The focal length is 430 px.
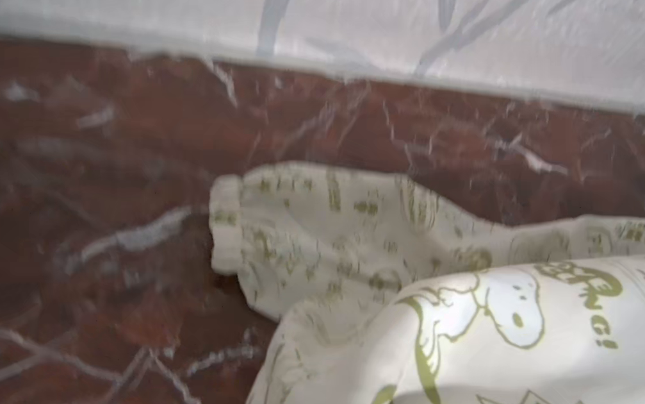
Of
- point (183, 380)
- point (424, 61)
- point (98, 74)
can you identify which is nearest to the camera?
point (183, 380)

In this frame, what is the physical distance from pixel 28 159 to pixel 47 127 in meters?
0.03

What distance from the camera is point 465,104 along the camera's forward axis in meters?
0.55

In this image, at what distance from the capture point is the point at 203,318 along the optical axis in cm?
32.7

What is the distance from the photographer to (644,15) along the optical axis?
1.886 feet

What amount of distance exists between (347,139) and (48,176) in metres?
0.27

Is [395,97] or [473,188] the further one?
[395,97]

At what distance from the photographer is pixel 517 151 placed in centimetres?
54.0

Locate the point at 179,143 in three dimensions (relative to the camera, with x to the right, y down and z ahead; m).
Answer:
(-0.126, -0.046, 0.399)

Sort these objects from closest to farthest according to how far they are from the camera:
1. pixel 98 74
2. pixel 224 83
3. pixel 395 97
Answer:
1. pixel 98 74
2. pixel 224 83
3. pixel 395 97

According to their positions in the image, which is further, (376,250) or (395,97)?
(395,97)

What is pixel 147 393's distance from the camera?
290mm

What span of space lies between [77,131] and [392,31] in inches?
13.74

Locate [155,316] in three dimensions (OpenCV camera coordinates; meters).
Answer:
(-0.122, 0.080, 0.318)

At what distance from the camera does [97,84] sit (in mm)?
406

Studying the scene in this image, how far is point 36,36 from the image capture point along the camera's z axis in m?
0.41

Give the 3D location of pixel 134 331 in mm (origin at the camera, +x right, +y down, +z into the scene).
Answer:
(-134, 88, 309)

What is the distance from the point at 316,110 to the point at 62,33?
0.24 meters

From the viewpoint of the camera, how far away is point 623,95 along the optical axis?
0.70 m

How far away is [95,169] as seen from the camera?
14.33 inches

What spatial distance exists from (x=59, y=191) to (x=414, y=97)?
0.38 metres

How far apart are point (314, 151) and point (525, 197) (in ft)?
0.84

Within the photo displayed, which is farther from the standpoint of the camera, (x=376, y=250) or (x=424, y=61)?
(x=424, y=61)
